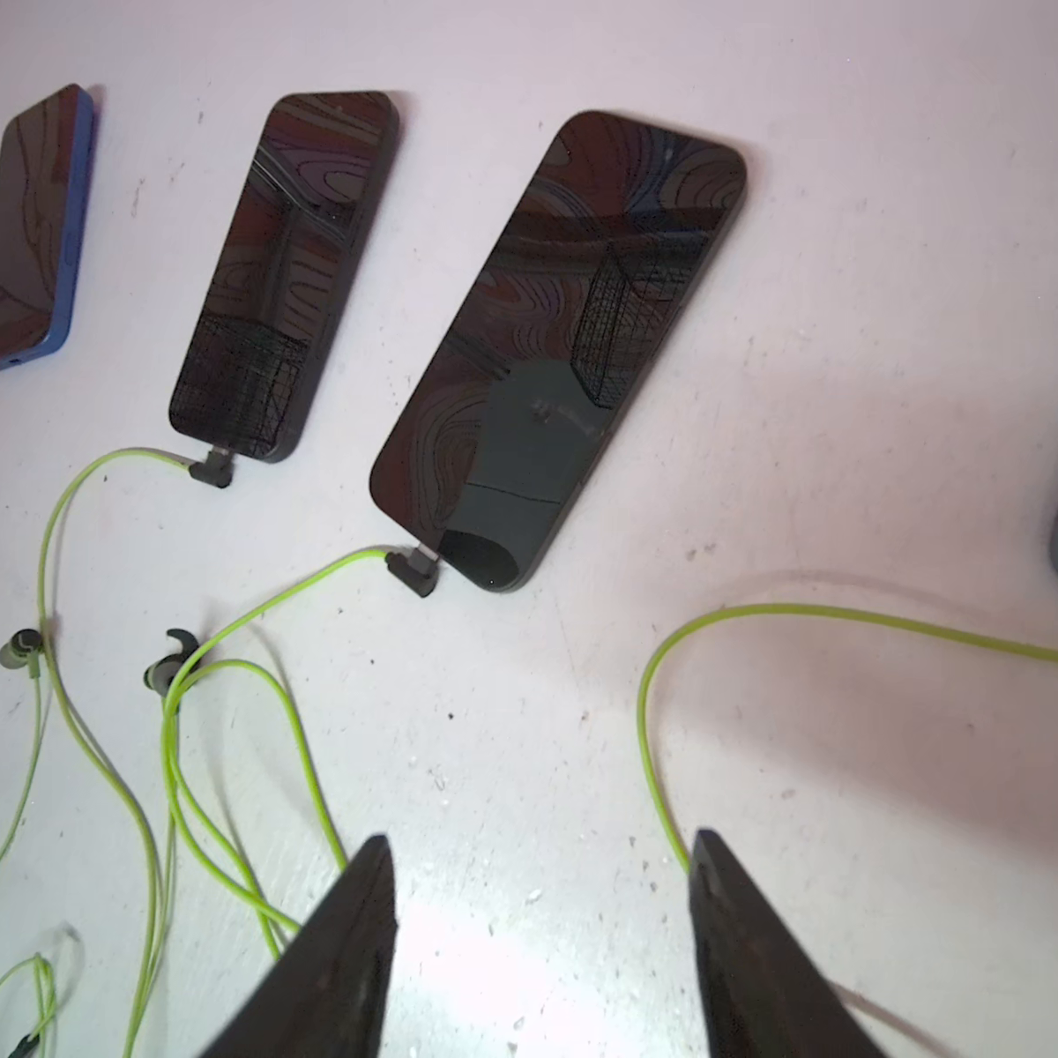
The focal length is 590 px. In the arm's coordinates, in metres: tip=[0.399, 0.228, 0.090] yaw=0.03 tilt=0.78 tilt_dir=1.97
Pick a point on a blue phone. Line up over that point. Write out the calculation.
Blue phone: pixel (30, 270)
Where the gripper would land: (642, 792)
Offset right in the picture ~ -0.320 m
Offset up in the picture ~ 0.229 m
Picture right, in the arm's axes = (cos(yaw), sin(yaw)) = (cos(0.03), sin(0.03)) = (1.000, 0.030)
Picture up, in the arm's axes = (-sin(yaw), cos(yaw)) = (-0.030, 1.000)
Move = offset right * picture right + offset up * picture up = -0.320 * (1.000, 0.030) + 0.229 * (-0.030, 1.000) = (-0.327, 0.219) m
Goal = tip + move = (0.399, 0.228) + (-0.327, 0.219) = (0.072, 0.447) m
Distance to move = sqrt((-0.327)**2 + 0.219**2) = 0.394 m
Lined up already (within 0.02 m)? 0.394 >= 0.02, so no
